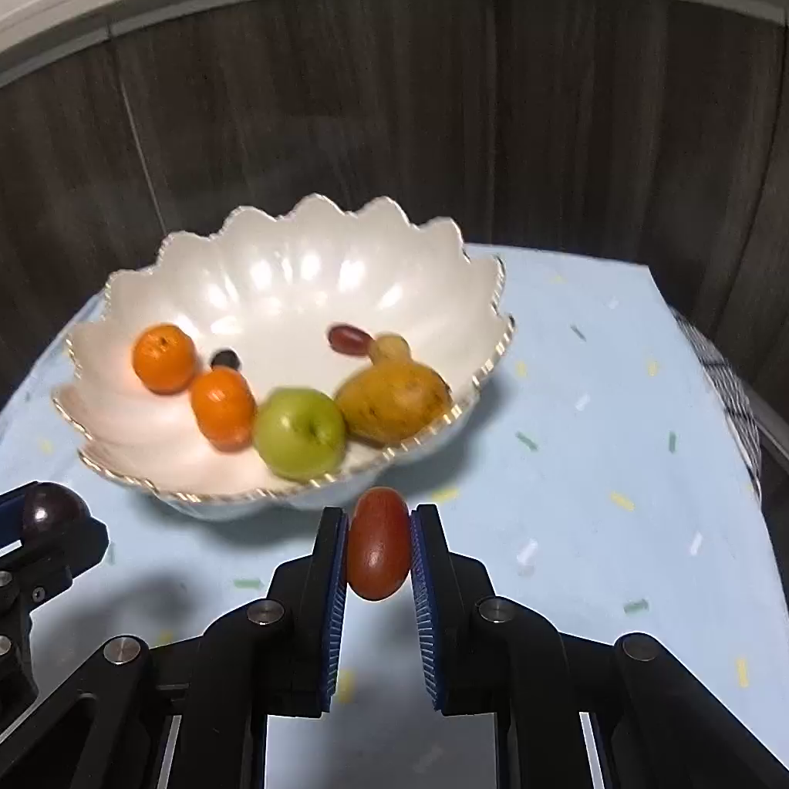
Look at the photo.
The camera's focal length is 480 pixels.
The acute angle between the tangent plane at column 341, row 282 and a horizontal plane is 39°.
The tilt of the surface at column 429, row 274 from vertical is 36°.
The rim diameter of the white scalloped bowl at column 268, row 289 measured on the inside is 10 inches.
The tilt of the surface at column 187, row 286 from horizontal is 55°.
